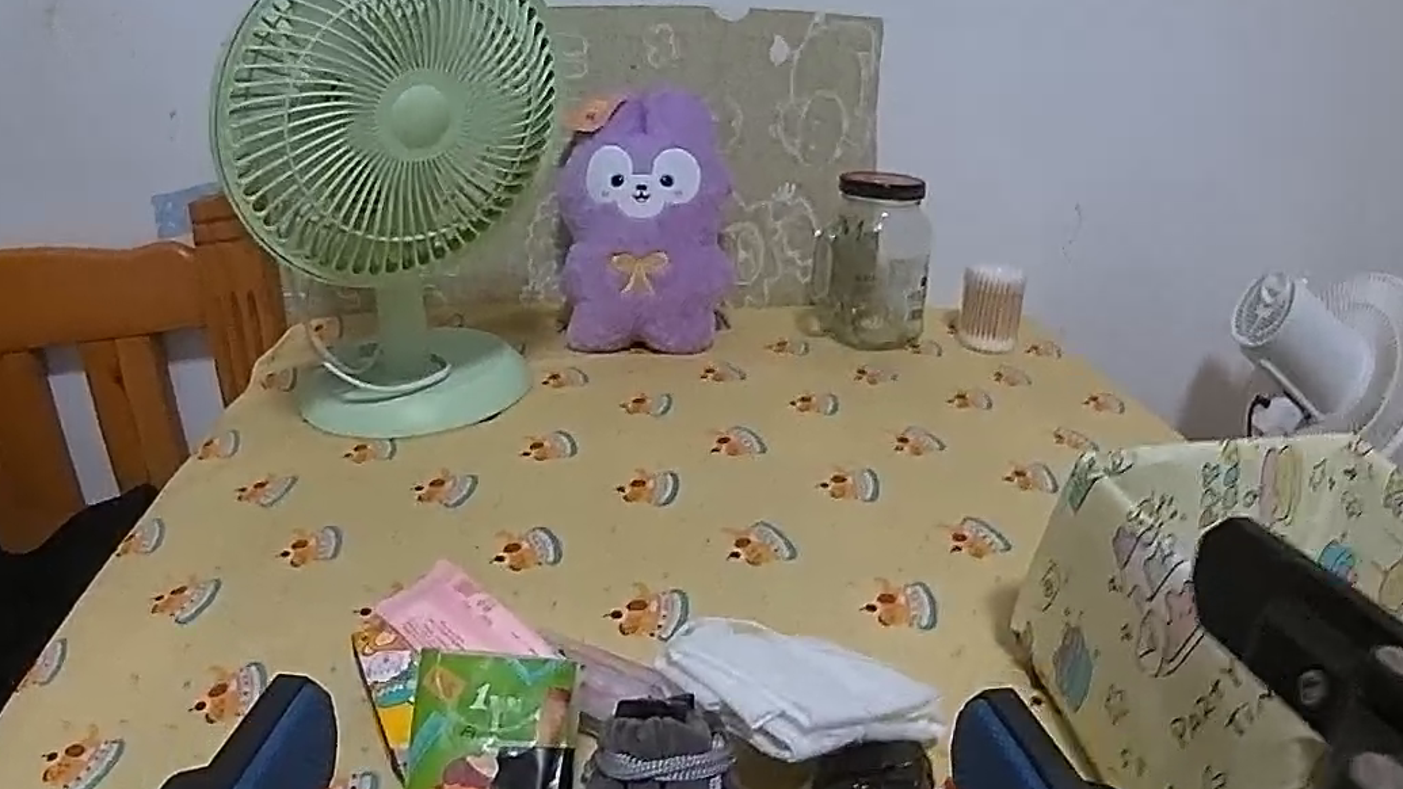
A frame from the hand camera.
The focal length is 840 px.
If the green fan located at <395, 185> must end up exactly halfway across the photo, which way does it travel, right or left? right
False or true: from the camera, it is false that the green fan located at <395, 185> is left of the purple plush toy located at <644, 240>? false
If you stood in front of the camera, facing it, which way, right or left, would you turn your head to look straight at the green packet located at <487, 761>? right
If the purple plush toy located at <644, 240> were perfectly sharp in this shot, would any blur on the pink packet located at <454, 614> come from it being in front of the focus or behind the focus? in front of the focus
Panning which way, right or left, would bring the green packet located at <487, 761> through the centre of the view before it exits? left
